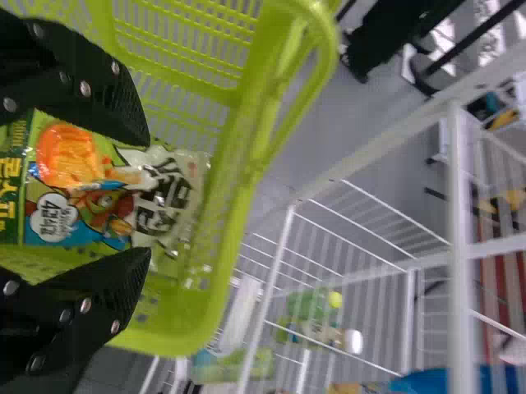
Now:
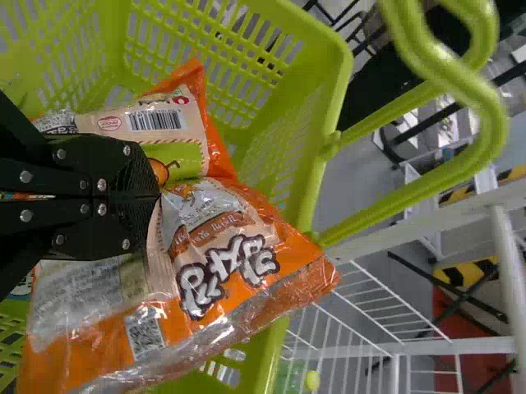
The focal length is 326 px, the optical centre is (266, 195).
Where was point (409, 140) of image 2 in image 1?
[443, 68]
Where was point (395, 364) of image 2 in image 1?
[409, 278]
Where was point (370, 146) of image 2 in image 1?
[398, 81]
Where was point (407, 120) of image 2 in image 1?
[440, 46]
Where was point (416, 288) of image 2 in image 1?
hidden
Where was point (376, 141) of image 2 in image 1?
[405, 75]
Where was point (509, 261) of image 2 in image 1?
[457, 147]
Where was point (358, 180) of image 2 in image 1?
[388, 118]
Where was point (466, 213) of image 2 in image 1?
[430, 114]
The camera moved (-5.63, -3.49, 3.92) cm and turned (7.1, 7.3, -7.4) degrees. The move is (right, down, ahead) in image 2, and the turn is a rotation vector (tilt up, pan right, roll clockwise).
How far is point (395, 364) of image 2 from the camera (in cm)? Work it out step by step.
In image 1: (409, 278)
Lens distortion: small
Corrected for the turn = (409, 278) rotated by (-7.1, -7.3, 7.4) degrees = (353, 333)
Disparity in x = 353 - 395 = -42 px
Pixels from centre = 353 - 266 = 87 px
Depth = (focal length × move right - pixels from centre × move ahead) / disparity = (326 × (-5.63) - 87 × 3.92) / (-42) = (-1835.38 - 341.04) / (-42) = -2176.42 / (-42) = 51.8 cm
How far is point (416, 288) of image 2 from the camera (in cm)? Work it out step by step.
In image 1: hidden, so can't triangulate
Depth ≈ 182.5 cm
